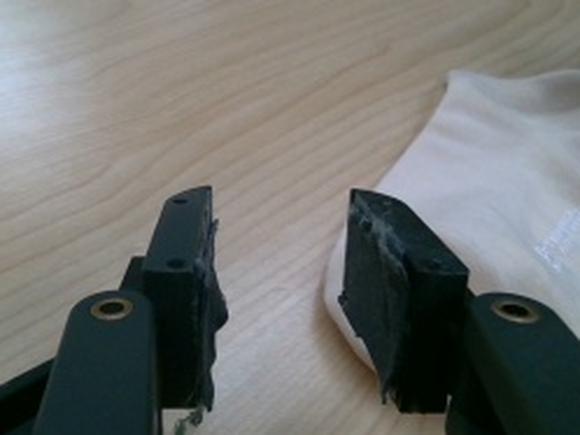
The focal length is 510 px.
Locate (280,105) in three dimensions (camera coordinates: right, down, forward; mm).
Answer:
(-5, -46, 212)

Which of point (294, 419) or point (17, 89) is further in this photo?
point (17, 89)

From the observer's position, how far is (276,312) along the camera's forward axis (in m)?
0.148

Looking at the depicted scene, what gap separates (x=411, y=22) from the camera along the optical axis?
11.10 inches

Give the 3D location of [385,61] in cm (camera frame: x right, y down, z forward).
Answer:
(4.5, -7.5, 25.0)

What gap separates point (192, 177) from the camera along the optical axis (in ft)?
0.575

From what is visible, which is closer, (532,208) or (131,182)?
(131,182)

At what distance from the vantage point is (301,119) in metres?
0.208

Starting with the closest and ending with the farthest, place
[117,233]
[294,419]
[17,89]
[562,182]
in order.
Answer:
[294,419] < [117,233] < [17,89] < [562,182]

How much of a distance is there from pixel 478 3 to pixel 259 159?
0.668 feet

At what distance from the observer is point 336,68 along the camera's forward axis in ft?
0.780

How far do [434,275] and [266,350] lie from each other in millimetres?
80

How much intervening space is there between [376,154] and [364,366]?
0.298 feet

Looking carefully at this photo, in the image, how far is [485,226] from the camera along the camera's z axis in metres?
0.174

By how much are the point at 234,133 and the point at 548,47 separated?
199 mm

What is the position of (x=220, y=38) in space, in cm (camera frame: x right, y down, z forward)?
(-3.3, -8.4, 23.5)

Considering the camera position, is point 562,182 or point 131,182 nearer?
point 131,182

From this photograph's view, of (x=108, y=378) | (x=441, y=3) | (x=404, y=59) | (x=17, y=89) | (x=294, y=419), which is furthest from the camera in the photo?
(x=441, y=3)

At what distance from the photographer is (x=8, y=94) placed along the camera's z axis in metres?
0.183

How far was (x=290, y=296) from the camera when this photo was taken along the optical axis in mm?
153

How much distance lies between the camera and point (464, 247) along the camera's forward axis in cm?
16.7

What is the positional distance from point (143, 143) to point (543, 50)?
0.227m

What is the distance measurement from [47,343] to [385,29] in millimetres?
226
